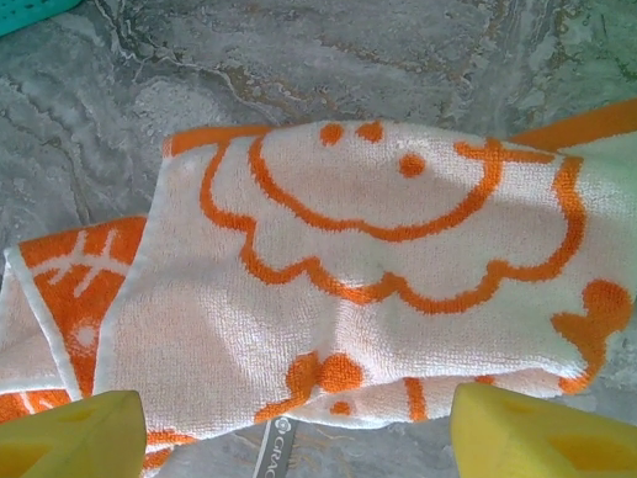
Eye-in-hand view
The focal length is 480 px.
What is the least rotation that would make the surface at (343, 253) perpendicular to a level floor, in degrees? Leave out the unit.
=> 75
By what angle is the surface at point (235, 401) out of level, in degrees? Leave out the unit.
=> 12
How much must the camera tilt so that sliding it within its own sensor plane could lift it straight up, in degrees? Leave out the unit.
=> 74
